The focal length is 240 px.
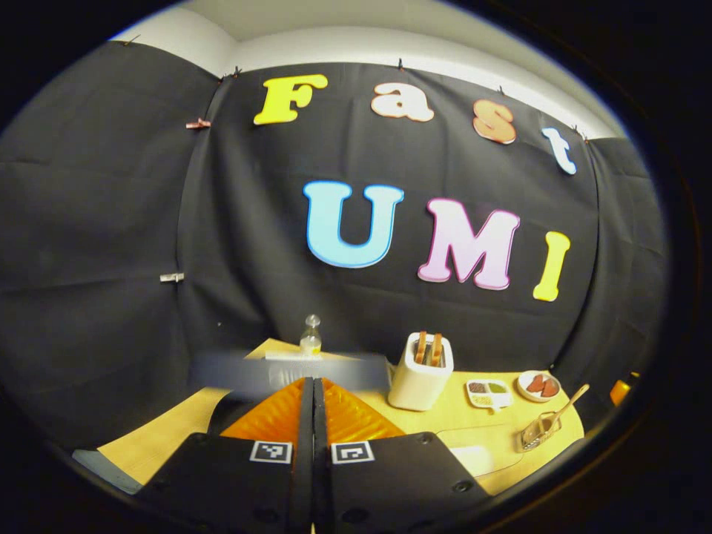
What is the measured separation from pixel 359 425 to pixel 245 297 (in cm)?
81.7

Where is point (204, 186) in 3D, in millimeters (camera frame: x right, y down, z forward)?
(-582, -373, 746)

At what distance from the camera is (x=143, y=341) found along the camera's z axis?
55.7 centimetres

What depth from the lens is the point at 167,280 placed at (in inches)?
26.67

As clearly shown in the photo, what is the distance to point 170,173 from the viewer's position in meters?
0.611

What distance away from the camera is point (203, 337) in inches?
30.74

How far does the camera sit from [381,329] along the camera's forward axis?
0.759 meters

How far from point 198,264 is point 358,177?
700 mm

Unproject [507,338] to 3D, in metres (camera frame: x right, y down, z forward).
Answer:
(0.575, 0.285, 0.707)

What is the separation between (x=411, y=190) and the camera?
28.71 inches

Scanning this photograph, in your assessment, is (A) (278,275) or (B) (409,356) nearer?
(B) (409,356)

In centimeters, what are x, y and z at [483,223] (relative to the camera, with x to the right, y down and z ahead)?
(43.9, -16.4, 70.8)

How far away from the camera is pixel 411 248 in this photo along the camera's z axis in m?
0.741

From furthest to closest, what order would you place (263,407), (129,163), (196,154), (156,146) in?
(196,154), (156,146), (129,163), (263,407)

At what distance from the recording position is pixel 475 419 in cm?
44.1

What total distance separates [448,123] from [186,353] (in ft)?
4.870

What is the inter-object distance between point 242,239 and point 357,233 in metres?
0.402

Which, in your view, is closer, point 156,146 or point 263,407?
point 263,407

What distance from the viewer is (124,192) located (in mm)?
430

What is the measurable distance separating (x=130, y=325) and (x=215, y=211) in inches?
23.39

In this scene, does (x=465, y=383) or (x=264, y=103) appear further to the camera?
(x=264, y=103)

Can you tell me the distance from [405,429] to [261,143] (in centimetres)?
113.4

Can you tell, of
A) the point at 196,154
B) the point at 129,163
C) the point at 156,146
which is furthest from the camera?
the point at 196,154
